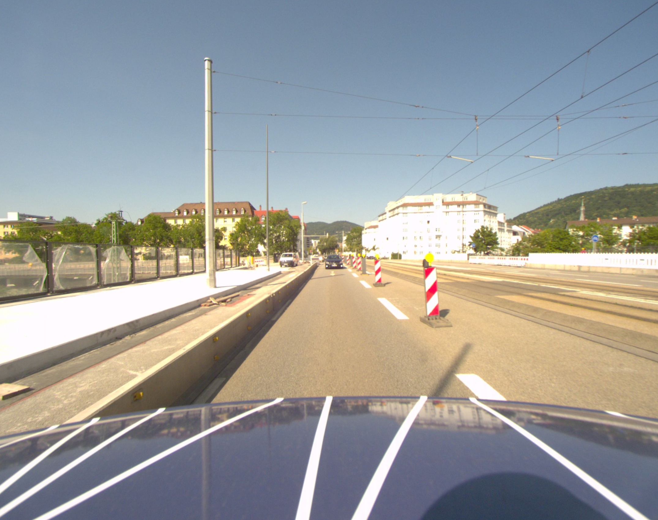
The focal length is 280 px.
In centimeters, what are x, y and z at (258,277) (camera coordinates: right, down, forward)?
(-476, 114, 1869)

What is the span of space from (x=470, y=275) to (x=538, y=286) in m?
5.42

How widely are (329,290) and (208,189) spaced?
22.0 ft

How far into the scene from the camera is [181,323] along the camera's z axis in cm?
743

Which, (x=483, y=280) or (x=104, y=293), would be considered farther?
(x=483, y=280)

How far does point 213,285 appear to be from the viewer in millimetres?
11802

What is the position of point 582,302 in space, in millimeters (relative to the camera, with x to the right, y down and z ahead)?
(6893, 1155, 7623)

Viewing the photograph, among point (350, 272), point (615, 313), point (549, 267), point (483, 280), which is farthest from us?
point (549, 267)

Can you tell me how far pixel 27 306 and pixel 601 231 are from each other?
105680 millimetres

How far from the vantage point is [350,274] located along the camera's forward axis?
832 inches

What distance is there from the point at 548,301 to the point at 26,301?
52.0 feet

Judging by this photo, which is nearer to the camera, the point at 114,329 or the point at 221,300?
the point at 114,329

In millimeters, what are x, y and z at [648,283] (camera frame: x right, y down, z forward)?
(16359, 1165, 14343)

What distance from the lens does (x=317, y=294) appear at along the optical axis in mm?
11349

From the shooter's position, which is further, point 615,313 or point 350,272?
point 350,272

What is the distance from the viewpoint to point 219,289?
40.8 ft

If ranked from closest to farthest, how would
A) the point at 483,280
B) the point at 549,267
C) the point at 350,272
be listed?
the point at 483,280, the point at 350,272, the point at 549,267

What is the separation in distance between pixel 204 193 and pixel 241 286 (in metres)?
4.75

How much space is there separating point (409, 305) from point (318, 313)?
2.86 meters

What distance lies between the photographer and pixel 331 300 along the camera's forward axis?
989 centimetres

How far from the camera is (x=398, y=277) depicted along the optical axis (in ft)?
57.0

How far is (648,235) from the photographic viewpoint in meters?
68.7

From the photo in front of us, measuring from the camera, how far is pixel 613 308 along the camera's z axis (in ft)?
22.3
